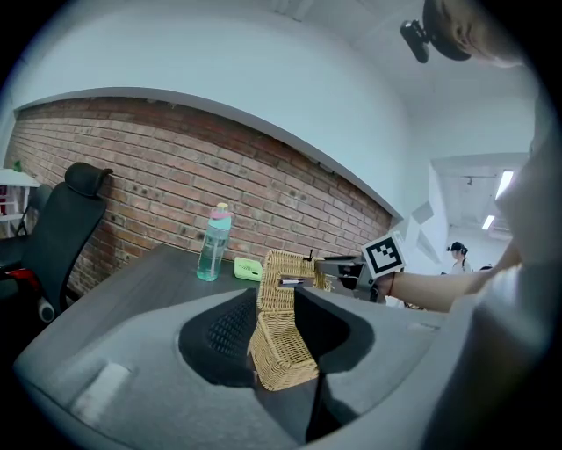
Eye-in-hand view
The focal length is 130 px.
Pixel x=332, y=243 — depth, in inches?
34.2
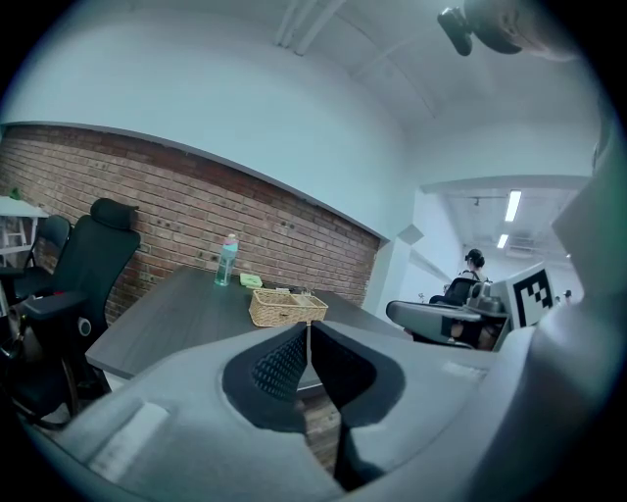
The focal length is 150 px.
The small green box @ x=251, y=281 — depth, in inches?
33.0
